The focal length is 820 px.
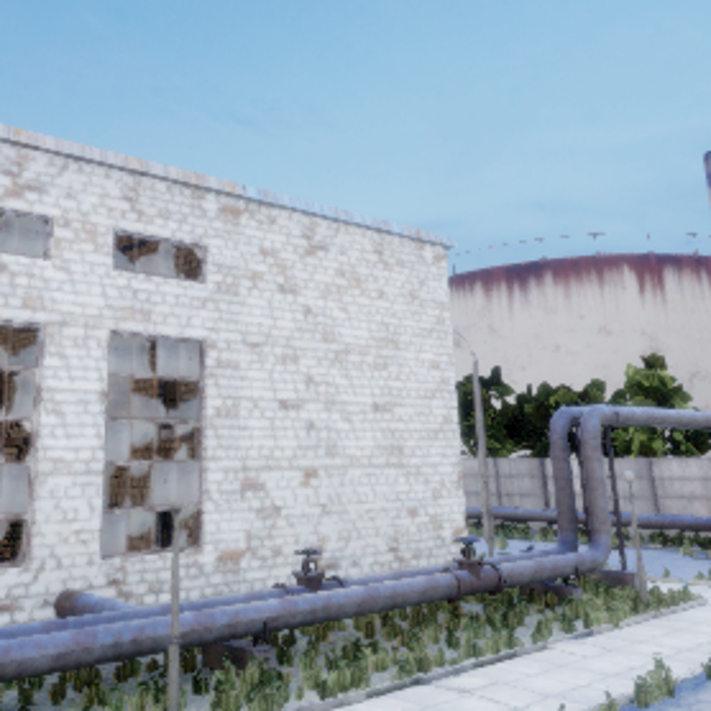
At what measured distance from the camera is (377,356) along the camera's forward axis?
26083mm

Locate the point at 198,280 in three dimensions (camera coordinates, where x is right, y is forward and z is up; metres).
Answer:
(-4.62, 23.20, 2.26)

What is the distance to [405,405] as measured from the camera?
87.9ft

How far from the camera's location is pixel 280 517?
22.6 meters

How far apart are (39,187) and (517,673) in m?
14.2

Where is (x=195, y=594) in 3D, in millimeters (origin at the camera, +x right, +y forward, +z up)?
(-3968, 20483, -5551)

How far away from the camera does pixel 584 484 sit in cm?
2754

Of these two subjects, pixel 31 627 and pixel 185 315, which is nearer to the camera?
pixel 31 627

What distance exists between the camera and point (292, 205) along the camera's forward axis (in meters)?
23.7

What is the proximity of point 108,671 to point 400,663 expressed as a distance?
561 cm

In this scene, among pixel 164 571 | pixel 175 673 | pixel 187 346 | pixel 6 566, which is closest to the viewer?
pixel 175 673

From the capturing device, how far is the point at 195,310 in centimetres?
2115

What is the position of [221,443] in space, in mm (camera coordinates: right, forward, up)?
(-3566, 21401, -2127)

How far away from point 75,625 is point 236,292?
32.8ft

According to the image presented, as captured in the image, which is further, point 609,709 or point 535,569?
point 535,569

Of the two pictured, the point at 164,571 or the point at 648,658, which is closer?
the point at 648,658

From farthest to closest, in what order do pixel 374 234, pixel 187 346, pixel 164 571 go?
pixel 374 234, pixel 187 346, pixel 164 571

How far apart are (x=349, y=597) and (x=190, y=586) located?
4516mm

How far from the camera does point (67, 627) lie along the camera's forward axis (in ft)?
47.8

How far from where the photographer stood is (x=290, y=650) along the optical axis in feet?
56.5

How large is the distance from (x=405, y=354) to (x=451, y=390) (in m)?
2.48

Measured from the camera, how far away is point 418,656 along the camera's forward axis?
662 inches

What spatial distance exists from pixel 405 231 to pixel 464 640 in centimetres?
1300
